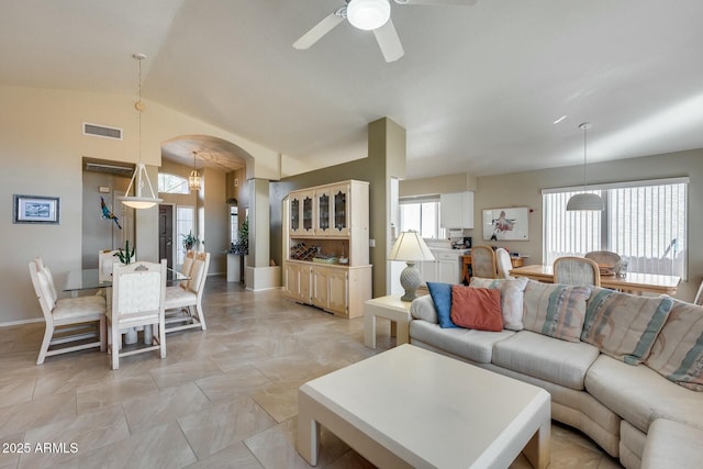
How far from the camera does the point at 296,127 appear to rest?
5250mm

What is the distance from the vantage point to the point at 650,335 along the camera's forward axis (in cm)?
197

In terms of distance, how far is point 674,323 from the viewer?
192 cm

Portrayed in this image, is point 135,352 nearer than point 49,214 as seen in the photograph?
Yes

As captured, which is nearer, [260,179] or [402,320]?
[402,320]

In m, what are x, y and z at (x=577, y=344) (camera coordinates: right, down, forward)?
(1.66, 0.81, 2.26)

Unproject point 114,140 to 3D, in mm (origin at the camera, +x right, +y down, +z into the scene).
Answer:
(-3848, -1536, 4996)

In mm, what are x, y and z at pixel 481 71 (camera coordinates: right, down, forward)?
(1350, -1686, 3188)

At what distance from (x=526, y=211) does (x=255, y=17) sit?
5481 mm

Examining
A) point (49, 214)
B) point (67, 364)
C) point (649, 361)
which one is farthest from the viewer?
point (49, 214)

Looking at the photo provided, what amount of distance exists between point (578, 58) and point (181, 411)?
4418 millimetres

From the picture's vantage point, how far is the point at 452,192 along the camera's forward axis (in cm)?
659

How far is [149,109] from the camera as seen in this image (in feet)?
17.4

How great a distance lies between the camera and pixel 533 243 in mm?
5887

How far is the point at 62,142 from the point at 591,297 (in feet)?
22.4

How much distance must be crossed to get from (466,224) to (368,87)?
12.8ft

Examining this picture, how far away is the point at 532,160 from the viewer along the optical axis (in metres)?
5.42

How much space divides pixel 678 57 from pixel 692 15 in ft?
1.68

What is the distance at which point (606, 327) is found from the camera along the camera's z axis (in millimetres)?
2195

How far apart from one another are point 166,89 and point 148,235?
2.48 m

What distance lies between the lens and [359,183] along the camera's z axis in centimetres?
454

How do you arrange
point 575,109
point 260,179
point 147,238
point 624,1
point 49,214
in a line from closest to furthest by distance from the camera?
point 624,1 → point 575,109 → point 49,214 → point 147,238 → point 260,179

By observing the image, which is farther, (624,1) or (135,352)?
(135,352)
